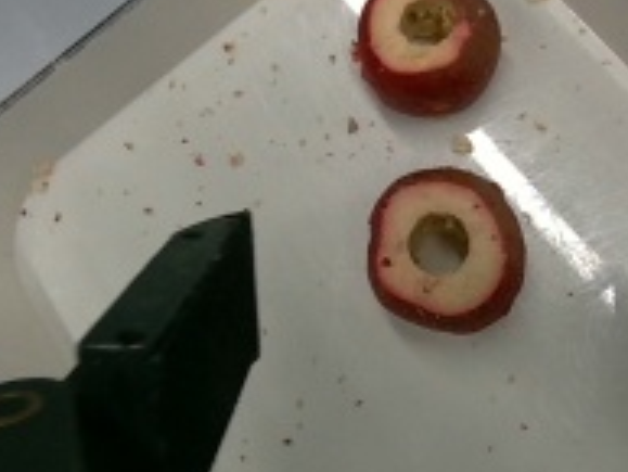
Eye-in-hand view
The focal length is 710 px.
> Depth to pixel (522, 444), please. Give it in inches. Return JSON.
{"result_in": 5.2}
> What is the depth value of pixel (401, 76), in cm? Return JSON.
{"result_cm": 13.4}
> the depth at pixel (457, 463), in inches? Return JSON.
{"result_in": 5.3}
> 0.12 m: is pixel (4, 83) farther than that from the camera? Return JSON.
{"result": true}
